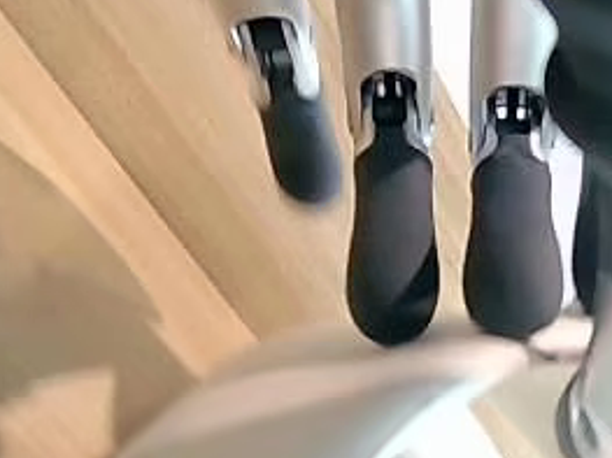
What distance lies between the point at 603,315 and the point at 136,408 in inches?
3.81

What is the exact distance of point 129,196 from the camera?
13.8cm

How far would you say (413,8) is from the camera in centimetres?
11.1

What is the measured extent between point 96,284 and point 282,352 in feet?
0.116

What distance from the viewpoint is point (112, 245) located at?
0.452 feet

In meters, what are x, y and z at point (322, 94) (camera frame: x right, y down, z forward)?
(0.004, -0.025, 0.131)

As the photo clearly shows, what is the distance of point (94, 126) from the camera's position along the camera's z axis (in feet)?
0.441

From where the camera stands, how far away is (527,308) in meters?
0.098

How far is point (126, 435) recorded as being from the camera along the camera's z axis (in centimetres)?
14.2

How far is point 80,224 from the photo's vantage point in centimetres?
13.5

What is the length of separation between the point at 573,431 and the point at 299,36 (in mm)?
75

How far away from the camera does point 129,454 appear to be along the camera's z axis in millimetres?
102

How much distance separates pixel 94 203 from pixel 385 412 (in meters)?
0.067

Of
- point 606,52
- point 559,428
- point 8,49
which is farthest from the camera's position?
point 8,49

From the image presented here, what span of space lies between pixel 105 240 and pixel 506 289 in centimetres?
7.5

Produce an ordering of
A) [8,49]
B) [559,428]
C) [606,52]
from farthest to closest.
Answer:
[8,49] → [559,428] → [606,52]

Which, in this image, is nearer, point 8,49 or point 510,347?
point 510,347

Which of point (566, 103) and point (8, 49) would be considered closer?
point (566, 103)

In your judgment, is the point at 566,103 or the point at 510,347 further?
the point at 510,347

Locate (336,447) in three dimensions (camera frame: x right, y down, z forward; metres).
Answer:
(0.004, 0.028, 0.092)

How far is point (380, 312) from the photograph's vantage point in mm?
116

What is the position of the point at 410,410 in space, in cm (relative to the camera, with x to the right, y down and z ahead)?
(1.5, 2.6, 10.1)

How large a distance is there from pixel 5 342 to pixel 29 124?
0.124ft
